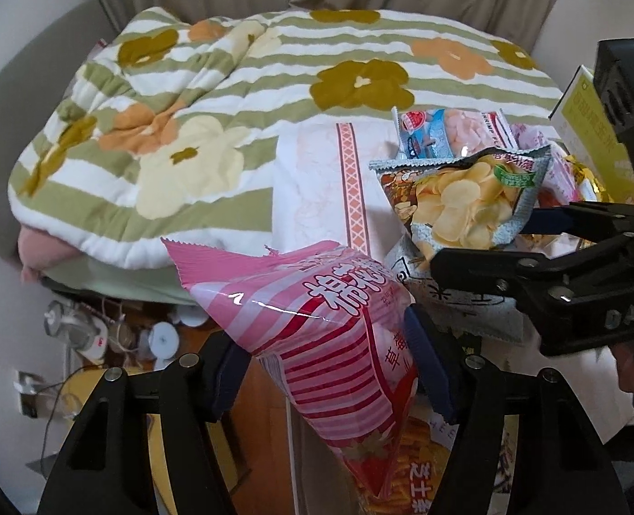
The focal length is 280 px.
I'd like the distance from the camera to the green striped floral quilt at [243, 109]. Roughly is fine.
56 cm
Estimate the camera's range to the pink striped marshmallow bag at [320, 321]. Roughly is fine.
8 cm
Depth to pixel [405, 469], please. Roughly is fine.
11 cm
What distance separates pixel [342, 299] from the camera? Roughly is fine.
10 cm
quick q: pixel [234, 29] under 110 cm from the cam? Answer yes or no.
yes
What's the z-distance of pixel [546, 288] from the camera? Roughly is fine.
7 cm
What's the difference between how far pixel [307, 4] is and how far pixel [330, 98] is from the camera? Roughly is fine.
29 cm
